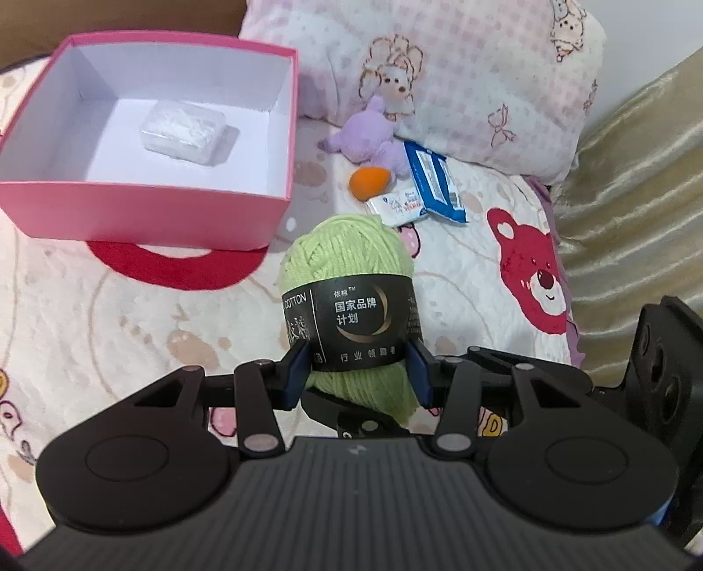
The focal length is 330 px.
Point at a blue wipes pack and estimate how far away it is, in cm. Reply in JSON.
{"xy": [437, 182], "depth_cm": 44.3}
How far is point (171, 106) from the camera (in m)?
0.30
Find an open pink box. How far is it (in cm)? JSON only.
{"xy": [145, 202], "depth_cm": 21.1}
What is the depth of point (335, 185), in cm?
40.1
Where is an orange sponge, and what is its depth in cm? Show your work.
Pixel: (368, 181)
Opposite edges: (363, 166), (376, 196)
Apparent span = sqrt((376 - 363)**2 + (196 - 166)**2) = 33 px
Actual span ~ 4.0 cm
Depth = focal length * actual span / apparent span = 330 * 4.0 / 33 = 40.0 cm
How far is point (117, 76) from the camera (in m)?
0.26
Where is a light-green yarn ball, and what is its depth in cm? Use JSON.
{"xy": [347, 264], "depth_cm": 15.1}
